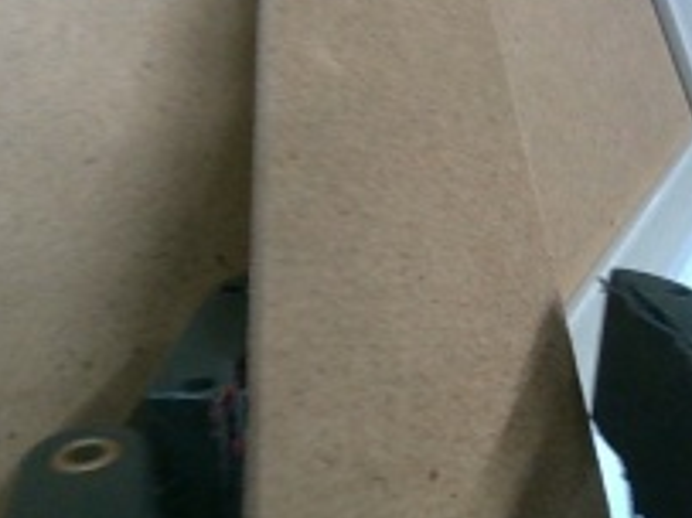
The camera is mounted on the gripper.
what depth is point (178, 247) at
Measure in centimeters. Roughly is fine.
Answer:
13
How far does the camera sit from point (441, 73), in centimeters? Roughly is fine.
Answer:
10
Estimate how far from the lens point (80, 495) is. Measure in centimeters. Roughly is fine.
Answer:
6
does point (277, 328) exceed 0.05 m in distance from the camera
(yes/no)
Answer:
Yes.
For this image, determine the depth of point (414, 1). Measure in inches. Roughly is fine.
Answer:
4
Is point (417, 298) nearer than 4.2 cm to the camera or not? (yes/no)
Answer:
No.
